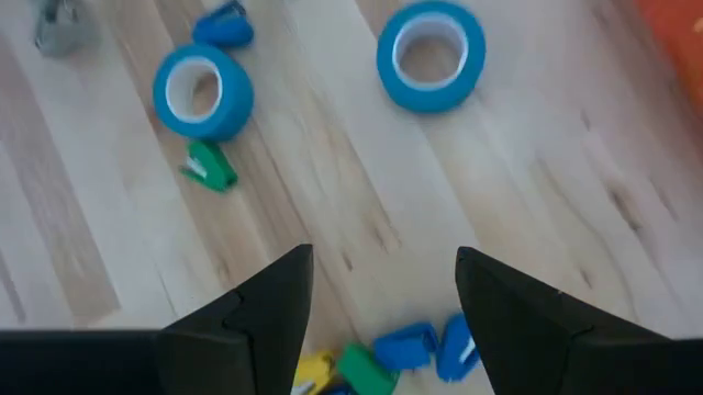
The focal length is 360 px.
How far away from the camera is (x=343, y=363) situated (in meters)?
0.221

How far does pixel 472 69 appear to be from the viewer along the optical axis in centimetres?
19.6

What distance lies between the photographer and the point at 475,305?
9.2 centimetres

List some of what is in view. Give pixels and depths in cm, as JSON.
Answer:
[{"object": "green stapler", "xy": [209, 168], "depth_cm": 24.1}, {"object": "tape", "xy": [432, 55], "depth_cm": 22.4}]

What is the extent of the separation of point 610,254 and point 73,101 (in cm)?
39.6

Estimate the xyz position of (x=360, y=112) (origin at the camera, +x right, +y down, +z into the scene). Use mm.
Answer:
(6, -57, 234)

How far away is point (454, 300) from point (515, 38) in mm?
164

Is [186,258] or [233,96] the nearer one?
[233,96]

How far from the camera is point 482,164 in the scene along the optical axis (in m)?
0.218

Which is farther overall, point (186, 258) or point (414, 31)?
point (186, 258)

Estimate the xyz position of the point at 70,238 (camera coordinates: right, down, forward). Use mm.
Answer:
(-226, 32, 285)

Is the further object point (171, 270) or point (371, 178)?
point (171, 270)

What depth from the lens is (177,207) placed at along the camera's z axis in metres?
0.264

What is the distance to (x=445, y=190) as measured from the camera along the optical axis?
0.223 m

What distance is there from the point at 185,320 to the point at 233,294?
11 millimetres

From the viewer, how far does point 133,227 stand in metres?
0.272

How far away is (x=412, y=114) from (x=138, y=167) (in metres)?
0.208

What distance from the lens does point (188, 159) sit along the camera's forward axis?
24.5cm
